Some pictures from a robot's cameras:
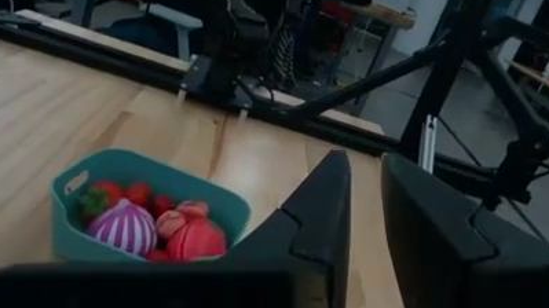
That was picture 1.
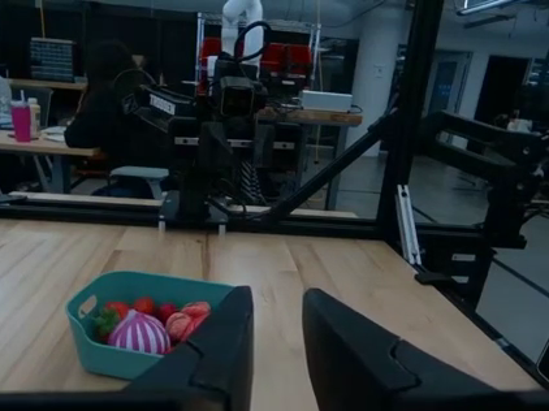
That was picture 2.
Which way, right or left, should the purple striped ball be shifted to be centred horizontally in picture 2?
right
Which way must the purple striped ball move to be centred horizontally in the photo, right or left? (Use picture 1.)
right
